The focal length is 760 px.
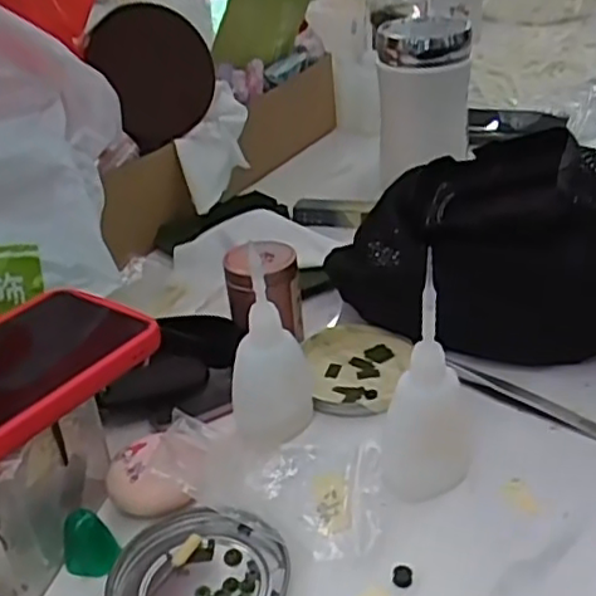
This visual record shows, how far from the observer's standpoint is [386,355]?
469 millimetres

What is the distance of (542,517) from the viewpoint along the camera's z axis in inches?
13.90

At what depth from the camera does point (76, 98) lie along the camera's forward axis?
0.520 metres

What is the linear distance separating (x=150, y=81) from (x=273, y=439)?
348 mm

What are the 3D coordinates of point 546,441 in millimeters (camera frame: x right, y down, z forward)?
(133, 77, 396)

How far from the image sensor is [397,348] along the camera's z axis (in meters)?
0.470

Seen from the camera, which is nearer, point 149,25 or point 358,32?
point 149,25

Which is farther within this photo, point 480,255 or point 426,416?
point 480,255

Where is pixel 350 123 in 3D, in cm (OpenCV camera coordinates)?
(5.8, -19.1, 84.4)

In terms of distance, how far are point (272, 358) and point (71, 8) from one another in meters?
0.290

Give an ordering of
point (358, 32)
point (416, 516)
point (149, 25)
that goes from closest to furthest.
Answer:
1. point (416, 516)
2. point (149, 25)
3. point (358, 32)

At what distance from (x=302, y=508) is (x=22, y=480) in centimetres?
13.1

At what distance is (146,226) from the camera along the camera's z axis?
623 millimetres

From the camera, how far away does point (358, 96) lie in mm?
822

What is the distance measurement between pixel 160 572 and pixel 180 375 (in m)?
0.135

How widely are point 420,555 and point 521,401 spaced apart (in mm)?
123

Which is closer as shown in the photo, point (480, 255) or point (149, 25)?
point (480, 255)

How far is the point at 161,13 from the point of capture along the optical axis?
0.591m

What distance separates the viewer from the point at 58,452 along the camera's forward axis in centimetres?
34.5

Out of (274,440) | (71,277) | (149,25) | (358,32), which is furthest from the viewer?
(358,32)

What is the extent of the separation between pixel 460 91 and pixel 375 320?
0.255 meters

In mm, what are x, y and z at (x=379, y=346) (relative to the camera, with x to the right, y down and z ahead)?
(52, 31, 477)

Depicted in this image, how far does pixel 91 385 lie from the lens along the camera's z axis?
0.338 metres
